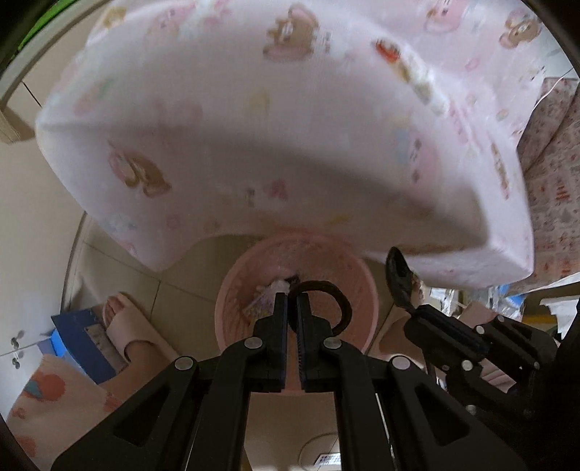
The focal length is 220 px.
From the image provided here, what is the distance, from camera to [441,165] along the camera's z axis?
120mm

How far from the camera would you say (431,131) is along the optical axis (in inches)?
4.87

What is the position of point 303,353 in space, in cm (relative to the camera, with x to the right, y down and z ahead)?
(0.5, 4.1, 7.5)

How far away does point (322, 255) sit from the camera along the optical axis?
0.375 metres

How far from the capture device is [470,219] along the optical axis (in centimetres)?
12.2

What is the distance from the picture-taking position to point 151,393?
4.7cm

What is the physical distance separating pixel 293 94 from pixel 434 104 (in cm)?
12.7

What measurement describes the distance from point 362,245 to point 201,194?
18.5cm

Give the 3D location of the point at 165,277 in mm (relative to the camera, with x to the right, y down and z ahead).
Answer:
(-276, 80, 442)

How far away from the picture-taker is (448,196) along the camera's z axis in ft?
0.381

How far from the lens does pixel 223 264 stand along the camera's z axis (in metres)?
0.481

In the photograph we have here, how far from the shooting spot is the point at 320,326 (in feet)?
0.290

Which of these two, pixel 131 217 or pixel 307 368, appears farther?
pixel 131 217

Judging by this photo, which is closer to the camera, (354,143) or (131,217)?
(354,143)

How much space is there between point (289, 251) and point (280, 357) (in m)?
0.325

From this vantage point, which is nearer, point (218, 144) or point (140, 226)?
point (218, 144)

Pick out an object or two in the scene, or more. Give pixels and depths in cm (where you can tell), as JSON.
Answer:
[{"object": "pink-clothed table", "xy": [290, 109], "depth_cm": 9.3}, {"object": "dark hair tie", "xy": [340, 304]}, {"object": "pink bin", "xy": [366, 290], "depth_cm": 33.1}]

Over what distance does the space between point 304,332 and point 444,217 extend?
110 mm
